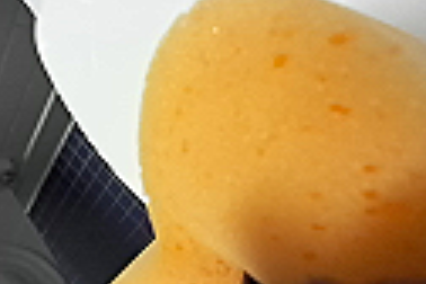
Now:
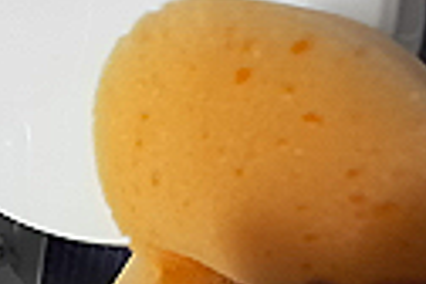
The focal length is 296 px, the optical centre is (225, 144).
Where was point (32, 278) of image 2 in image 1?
[24, 203]
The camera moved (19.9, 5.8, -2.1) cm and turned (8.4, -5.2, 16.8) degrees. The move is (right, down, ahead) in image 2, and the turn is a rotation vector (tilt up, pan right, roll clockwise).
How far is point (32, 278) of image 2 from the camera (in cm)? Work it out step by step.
Same point in image 1: (24, 203)
Lens distortion: small
Without the rotation = (24, 203) rotated by (-8.4, 5.2, -16.8) degrees = (83, 298)
Shift in x = 83 - 32 = 51 px
Pixels from centre = 83 - 225 = -142 px
Depth = (focal length · move right - pixels from centre · move ahead) / shift = (296 · 19.9 - (-142) · (-2.1)) / 51 = (5890.4 - 298.2) / 51 = 5592.2 / 51 = 109.7 cm
